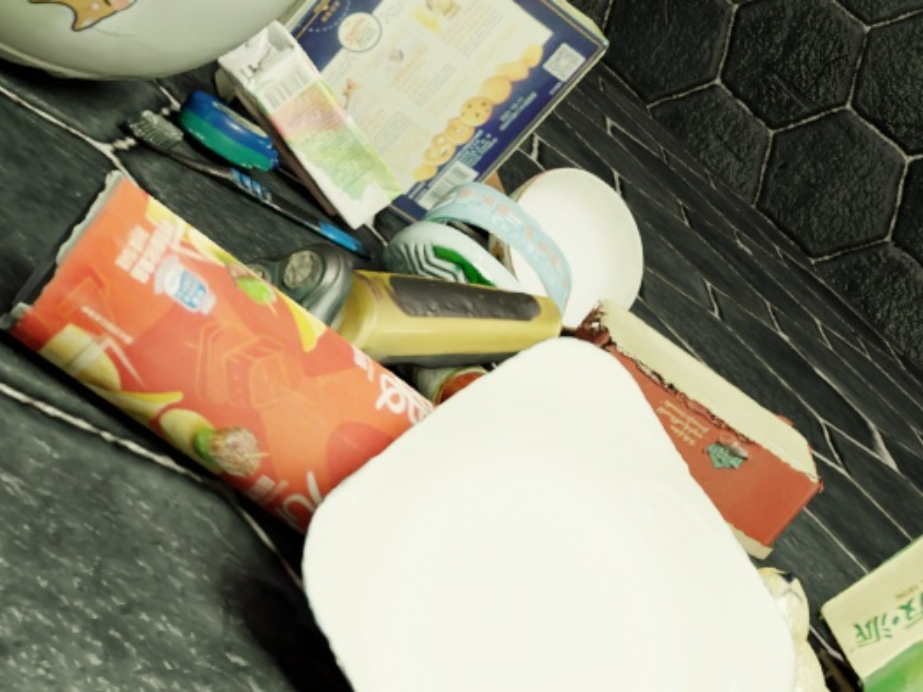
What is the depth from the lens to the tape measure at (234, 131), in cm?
89.5
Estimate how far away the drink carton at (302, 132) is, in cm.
93.6
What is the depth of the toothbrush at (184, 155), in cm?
87.9
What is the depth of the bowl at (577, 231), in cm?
110.7
